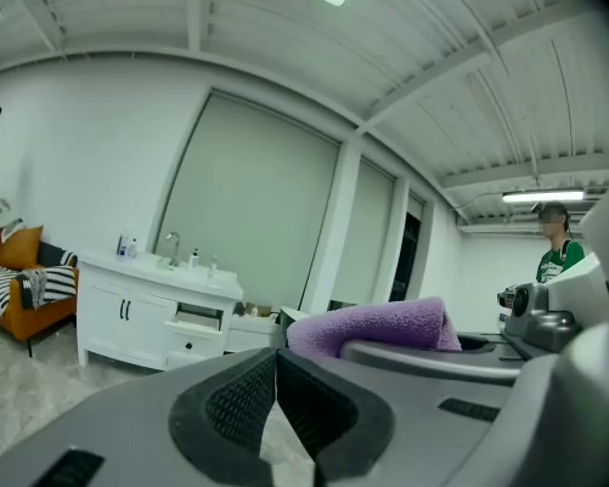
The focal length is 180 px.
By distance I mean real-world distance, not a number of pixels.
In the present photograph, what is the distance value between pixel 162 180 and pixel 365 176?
225.8 cm

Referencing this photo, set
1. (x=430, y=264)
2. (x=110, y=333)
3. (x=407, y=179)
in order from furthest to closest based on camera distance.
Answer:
1. (x=430, y=264)
2. (x=407, y=179)
3. (x=110, y=333)

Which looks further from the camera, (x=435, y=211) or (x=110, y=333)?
(x=435, y=211)

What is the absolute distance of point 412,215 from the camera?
9.512 ft

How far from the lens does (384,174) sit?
98.17 inches

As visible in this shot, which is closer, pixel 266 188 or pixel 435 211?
pixel 266 188

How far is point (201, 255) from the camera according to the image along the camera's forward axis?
1.470m

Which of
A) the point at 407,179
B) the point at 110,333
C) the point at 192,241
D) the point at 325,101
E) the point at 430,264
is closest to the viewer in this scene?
the point at 110,333

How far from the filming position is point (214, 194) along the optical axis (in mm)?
1523

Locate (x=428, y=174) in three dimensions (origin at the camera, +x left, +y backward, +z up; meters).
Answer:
(-1.878, -2.516, 1.051)

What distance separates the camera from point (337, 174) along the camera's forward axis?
6.810 feet

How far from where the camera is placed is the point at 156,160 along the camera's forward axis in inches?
44.68

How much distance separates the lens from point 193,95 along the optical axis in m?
1.247

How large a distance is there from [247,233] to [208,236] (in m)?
0.362

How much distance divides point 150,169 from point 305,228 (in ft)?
5.095

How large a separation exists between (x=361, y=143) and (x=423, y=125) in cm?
79.9

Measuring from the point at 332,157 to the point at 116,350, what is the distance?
265.5 cm

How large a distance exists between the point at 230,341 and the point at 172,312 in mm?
771

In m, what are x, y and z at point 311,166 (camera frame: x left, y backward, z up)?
(-0.094, -1.987, 0.847)

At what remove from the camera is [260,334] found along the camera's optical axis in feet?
5.039

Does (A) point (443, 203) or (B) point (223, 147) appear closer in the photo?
(B) point (223, 147)

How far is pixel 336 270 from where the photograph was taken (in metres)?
1.928

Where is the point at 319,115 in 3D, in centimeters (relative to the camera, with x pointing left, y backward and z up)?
(-19.3, -182.2, 138.6)
